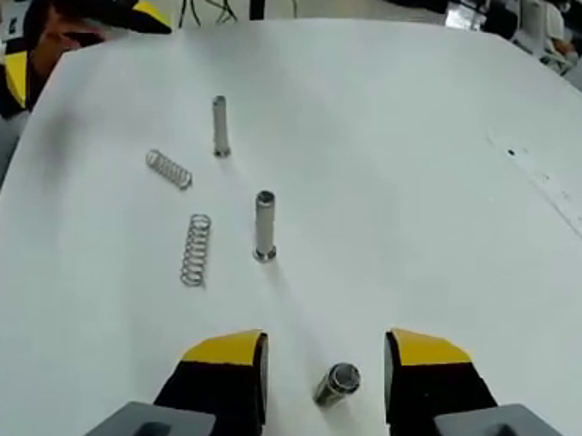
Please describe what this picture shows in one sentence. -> A gripper with black and yellow fingers is positioned over a white surface on which small metal pins and coil springs are spread out.
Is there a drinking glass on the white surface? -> No, there is not.
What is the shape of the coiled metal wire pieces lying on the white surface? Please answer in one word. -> Helical
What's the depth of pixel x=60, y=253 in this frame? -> Approx. 0.216 meters
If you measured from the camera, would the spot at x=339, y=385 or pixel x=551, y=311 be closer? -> The spot at x=339, y=385
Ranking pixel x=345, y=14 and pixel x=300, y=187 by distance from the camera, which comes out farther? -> Pixel x=345, y=14
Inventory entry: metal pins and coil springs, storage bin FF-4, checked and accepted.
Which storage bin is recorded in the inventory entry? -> Storage bin FF-4
